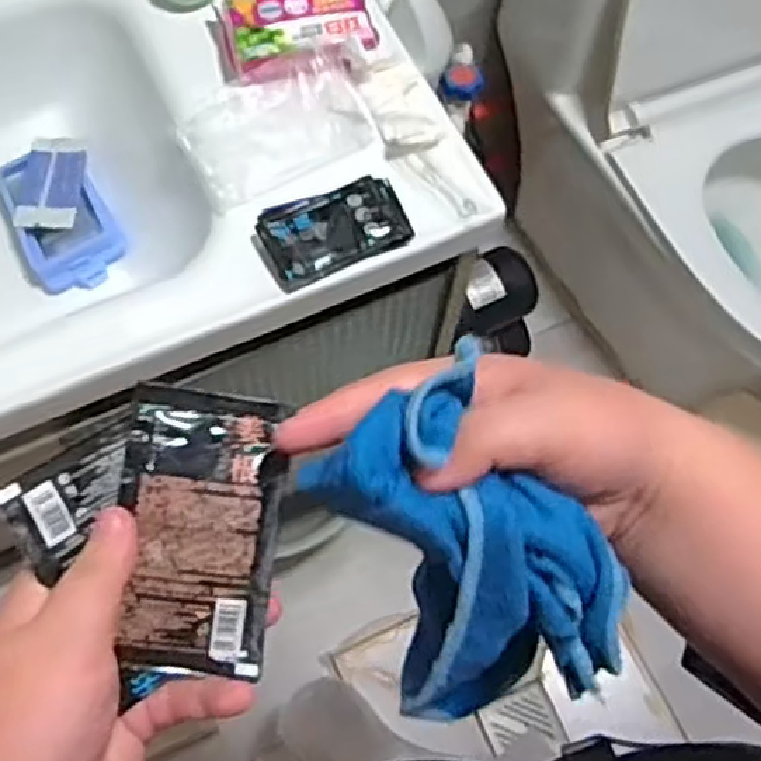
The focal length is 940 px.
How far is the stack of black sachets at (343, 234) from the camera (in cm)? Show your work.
Opposite edges: (262, 259), (399, 200)
Physical size ~ 11.1 cm
Apparent size = sqrt((399 - 262)**2 + (259 - 200)**2) = 149 px
Distance = focal length * physical size / apparent size = 940 * 11.1 / 149 = 70.0 cm
